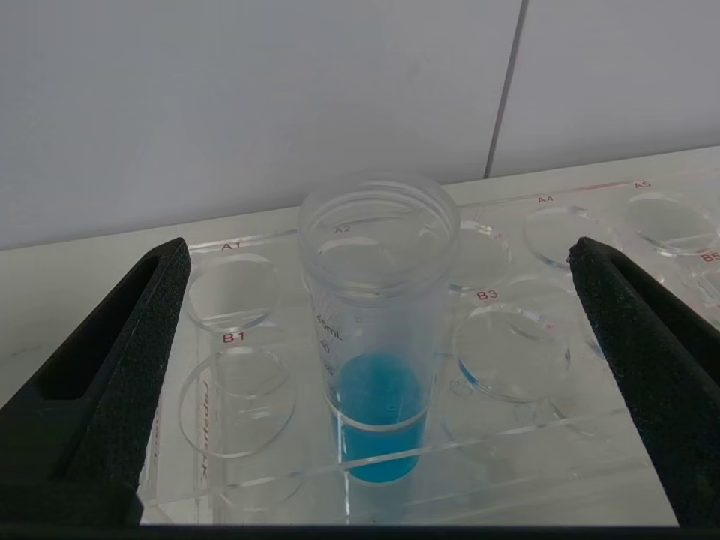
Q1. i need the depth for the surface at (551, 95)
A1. 10.9 in

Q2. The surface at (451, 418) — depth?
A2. 7.8 in

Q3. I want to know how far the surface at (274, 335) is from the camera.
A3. 8.0 in

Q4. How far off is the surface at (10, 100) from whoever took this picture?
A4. 8.2 in

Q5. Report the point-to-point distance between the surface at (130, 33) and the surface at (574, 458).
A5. 10.1 in

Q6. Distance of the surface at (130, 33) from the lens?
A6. 7.9 in

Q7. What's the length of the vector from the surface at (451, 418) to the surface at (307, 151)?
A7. 6.2 in

